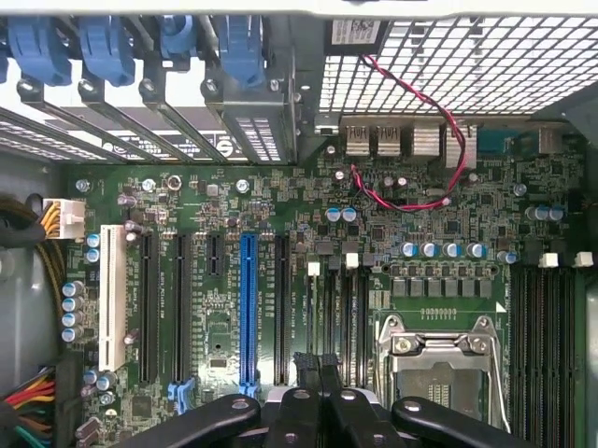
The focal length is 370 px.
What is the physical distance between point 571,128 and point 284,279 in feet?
0.621

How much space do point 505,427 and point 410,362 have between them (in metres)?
0.072

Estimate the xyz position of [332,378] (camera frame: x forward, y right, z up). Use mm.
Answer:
(126, 12, -52)

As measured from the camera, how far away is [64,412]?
0.693 ft

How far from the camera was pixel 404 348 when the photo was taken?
0.224 m

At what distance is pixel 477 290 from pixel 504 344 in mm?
39

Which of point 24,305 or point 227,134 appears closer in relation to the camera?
point 227,134

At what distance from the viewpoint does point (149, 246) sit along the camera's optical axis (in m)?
0.222

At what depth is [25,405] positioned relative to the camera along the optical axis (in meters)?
0.193

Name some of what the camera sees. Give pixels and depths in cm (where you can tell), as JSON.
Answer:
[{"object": "red wire", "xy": [462, 144]}, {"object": "white sticker", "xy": [356, 33], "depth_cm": 9.4}, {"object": "silver processor socket", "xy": [438, 360], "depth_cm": 22.0}]

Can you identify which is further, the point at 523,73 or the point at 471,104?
the point at 471,104

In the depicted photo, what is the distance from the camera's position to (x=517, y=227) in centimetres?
23.0

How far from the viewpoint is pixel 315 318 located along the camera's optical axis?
0.228m

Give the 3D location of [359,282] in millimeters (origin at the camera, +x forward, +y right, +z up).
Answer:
(228, 38, -33)

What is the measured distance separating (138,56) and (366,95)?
3.85 inches

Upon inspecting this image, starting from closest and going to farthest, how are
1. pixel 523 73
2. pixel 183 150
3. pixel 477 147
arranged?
pixel 523 73
pixel 183 150
pixel 477 147

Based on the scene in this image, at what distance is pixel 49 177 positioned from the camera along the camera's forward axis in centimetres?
22.6

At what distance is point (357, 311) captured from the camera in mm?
229
